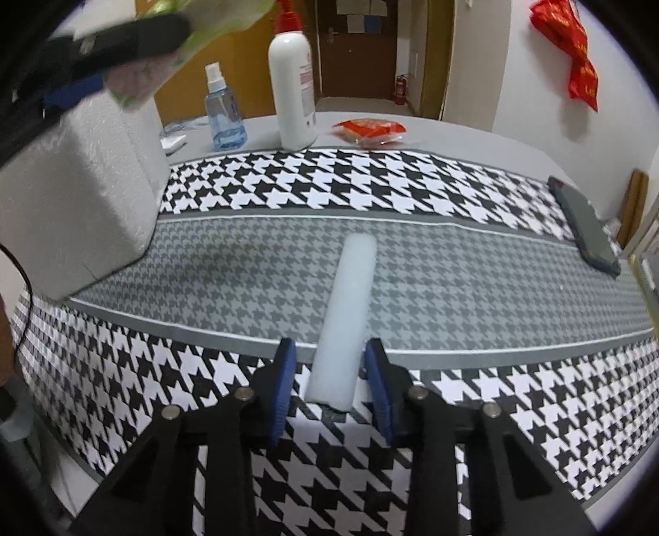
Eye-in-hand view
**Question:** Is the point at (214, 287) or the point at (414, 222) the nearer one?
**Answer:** the point at (214, 287)

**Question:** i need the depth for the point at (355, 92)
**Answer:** ~287.4 centimeters

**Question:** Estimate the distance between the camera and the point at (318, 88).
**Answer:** ~272.5 centimeters

